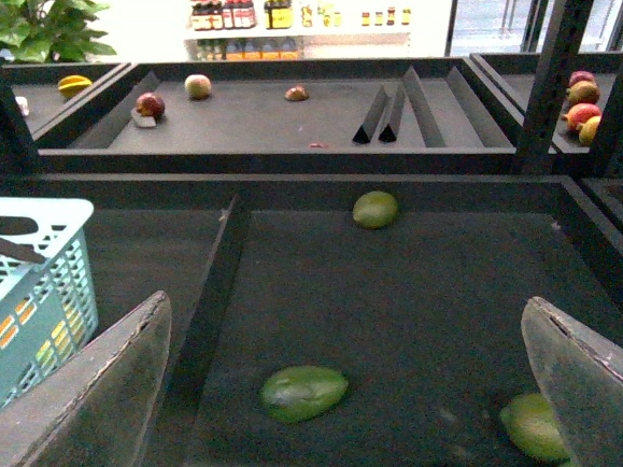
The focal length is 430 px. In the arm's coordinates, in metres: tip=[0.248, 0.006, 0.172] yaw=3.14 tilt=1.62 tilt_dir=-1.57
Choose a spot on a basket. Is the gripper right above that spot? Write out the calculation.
Basket: pixel (15, 297)
Going straight down, the gripper lands: below the picture
Error right in the picture ~ -0.295 m
Error up in the picture ~ 0.243 m
Picture right, in the arm's axes = (cos(yaw), sin(yaw)) = (cos(3.14), sin(3.14)) = (-1.000, 0.002)
Picture up, in the arm's axes = (-sin(yaw), cos(yaw)) = (-0.002, -1.000)
Move = error right * picture right + error up * picture up = -0.295 * (-1.000, 0.002) + 0.243 * (-0.002, -1.000) = (0.295, -0.244) m
Target = tip + move = (0.248, 0.006) + (0.295, -0.244) = (0.543, -0.238) m
Distance to move = sqrt(0.295**2 + (-0.244)**2) = 0.383 m
Lined up (within 0.02 m)? 0.383 >= 0.02, so no
